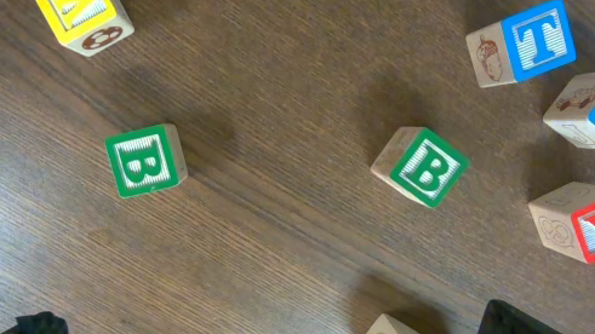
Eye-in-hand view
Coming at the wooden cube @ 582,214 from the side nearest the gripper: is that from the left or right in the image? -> Left
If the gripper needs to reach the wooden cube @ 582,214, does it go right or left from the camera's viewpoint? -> Right
